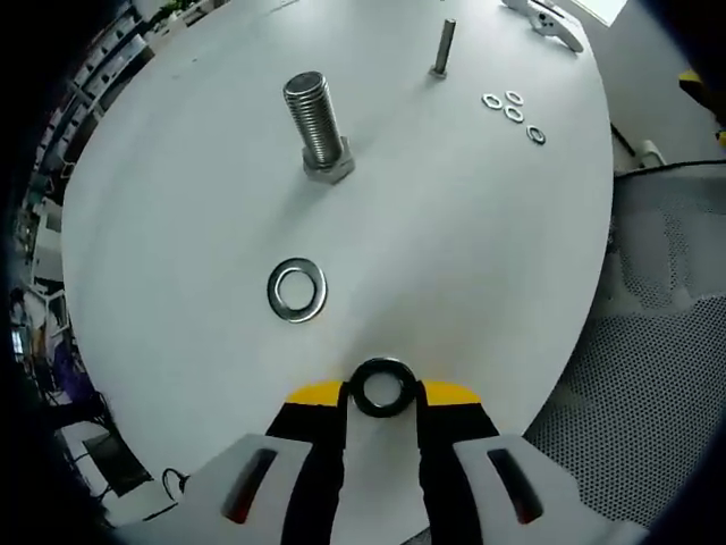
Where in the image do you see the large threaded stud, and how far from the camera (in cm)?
(315, 123), 9.2 cm

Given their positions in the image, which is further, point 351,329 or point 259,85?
point 259,85

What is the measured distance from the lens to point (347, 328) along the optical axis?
12.8cm

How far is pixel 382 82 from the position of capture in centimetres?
14.8

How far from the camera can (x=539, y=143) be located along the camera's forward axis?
0.142 meters

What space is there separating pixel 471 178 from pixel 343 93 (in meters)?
0.119

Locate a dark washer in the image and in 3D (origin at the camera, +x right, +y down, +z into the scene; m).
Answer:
(382,387), at (0.003, 0.061, 0.124)

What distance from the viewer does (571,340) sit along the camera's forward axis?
12.5cm

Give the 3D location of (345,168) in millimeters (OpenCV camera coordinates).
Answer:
(-20, -66, 134)

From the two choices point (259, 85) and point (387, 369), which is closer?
point (387, 369)

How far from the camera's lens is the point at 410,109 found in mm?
144

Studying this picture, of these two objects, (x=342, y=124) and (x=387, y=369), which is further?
(x=342, y=124)

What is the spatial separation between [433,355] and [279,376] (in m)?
0.090

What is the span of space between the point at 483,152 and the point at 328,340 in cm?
15.8

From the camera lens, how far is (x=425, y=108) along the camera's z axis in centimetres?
14.5

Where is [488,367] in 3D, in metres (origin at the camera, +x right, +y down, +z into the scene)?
(0.065, 0.053, 0.124)

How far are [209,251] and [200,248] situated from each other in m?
0.010

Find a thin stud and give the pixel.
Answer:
(441, 48)

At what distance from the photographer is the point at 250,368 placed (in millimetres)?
125

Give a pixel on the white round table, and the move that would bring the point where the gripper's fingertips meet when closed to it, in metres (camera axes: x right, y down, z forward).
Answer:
(477, 260), offset (0.060, -0.060, 0.007)

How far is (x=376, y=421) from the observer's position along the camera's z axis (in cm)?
12.2
